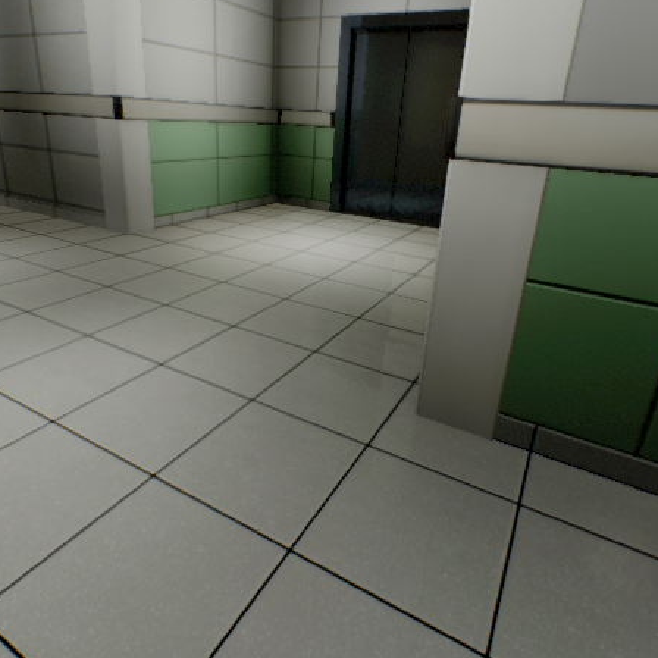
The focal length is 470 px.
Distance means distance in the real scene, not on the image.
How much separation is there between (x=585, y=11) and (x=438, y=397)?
129 centimetres

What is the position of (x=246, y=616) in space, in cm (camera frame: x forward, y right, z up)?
(113, -19, -64)

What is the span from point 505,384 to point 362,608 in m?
0.89

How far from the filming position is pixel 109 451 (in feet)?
5.18

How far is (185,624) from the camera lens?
43.3 inches

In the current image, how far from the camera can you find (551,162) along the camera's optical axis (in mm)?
1327

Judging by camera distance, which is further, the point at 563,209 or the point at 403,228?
the point at 403,228

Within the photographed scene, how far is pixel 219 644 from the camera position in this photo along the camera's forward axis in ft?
3.51

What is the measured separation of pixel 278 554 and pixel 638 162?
4.61ft

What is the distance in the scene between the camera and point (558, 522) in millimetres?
1438

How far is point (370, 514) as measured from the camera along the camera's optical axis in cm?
141

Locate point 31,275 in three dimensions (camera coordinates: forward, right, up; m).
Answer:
(3.02, -1.94, 0.36)

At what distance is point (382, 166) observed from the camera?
5.26m

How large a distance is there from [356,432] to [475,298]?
25.2 inches

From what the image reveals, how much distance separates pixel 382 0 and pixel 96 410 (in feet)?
15.8

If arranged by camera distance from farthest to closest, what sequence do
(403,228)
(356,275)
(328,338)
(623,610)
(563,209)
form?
(403,228)
(356,275)
(328,338)
(563,209)
(623,610)

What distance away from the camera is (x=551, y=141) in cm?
131

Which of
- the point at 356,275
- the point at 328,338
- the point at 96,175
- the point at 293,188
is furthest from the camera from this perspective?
the point at 293,188

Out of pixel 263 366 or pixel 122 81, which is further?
pixel 122 81

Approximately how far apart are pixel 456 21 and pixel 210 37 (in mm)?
2378

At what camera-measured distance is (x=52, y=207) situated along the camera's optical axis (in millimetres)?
4504

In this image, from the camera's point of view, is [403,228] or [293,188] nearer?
[403,228]

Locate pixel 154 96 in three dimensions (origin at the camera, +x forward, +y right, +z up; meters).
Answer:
(3.95, -1.54, 2.07)
